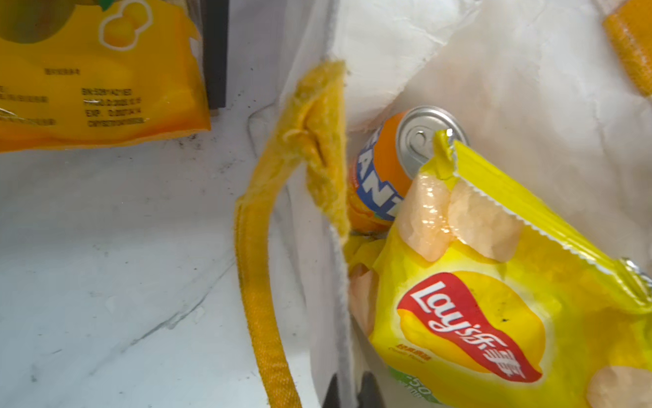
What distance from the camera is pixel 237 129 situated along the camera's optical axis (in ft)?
0.939

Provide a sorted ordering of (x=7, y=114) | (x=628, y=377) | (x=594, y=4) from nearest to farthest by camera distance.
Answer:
1. (x=628, y=377)
2. (x=594, y=4)
3. (x=7, y=114)

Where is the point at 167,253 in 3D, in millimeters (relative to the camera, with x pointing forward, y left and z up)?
(255, 114, -34)

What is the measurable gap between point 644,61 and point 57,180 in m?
0.348

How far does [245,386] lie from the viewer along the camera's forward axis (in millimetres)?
252

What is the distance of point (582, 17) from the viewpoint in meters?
0.147

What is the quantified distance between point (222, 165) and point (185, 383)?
15.0cm

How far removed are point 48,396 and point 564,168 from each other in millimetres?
338

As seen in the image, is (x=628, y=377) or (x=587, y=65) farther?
(x=587, y=65)

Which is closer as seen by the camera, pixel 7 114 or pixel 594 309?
pixel 594 309

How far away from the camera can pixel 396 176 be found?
19.3 centimetres

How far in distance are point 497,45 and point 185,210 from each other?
9.30 inches

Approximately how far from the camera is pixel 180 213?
263mm

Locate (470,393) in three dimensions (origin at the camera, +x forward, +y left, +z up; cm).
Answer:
(15.4, -7.0, -8.6)

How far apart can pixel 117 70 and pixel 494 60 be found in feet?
0.721

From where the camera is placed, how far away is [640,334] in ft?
0.355

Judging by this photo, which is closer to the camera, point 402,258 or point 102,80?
point 402,258

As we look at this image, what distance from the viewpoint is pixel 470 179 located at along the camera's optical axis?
118mm

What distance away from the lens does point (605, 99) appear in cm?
15.4

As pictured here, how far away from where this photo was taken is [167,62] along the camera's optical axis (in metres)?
0.205

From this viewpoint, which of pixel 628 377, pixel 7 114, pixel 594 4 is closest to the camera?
pixel 628 377

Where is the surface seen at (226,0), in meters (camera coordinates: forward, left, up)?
(0.167, 0.048, 0.093)

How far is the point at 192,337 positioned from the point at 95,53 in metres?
0.180
